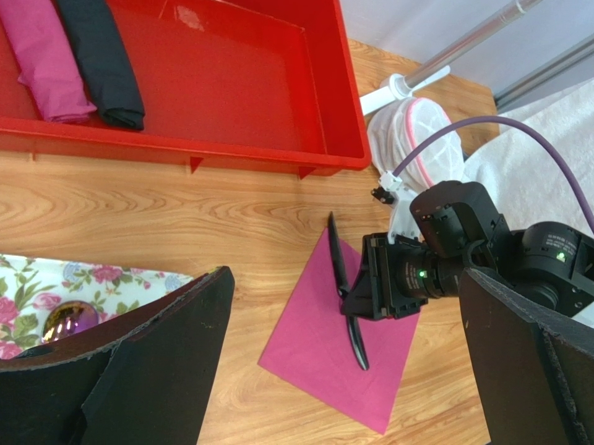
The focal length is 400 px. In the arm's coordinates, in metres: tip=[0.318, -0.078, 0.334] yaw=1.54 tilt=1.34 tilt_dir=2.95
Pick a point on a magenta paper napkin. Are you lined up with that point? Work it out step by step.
Magenta paper napkin: at (30, 19)
Where the gripper would land if it went straight down: (161, 352)
Offset right in the picture ~ -0.184 m
Offset up in the picture ~ 0.290 m
Picture right, in the arm's axes = (cos(yaw), sin(yaw)) = (cos(1.54), sin(1.54)) = (0.031, 1.000)
Picture up, in the arm's axes = (-sin(yaw), cos(yaw)) = (-1.000, 0.031)
Move = offset right * picture right + offset up * picture up = -0.184 * (0.031, 1.000) + 0.290 * (-1.000, 0.031) = (-0.296, -0.175) m
Goal = tip + move = (0.318, -0.078) + (-0.296, -0.175) = (0.022, -0.253) m
Length of the move = sqrt((-0.296)**2 + (-0.175)**2) = 0.344 m
Lined up (within 0.02 m)? 0.344 >= 0.02, so no
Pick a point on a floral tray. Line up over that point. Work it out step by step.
Floral tray: at (8, 289)
Where the gripper would land if it went straight down: (161, 352)
Offset right in the picture ~ -0.133 m
Offset up in the picture ~ 0.041 m
Picture right, in the arm's axes = (cos(yaw), sin(yaw)) = (cos(1.54), sin(1.54)) = (0.031, 1.000)
Picture up, in the arm's axes = (-sin(yaw), cos(yaw)) = (-1.000, 0.031)
Move = offset right * picture right + offset up * picture up = -0.133 * (0.031, 1.000) + 0.041 * (-1.000, 0.031) = (-0.045, -0.132) m
Goal = tip + move = (0.318, -0.078) + (-0.045, -0.132) = (0.273, -0.210) m
Length of the move = sqrt((-0.045)**2 + (-0.132)**2) = 0.139 m
Lined up already (within 0.02 m)? 0.139 >= 0.02, so no
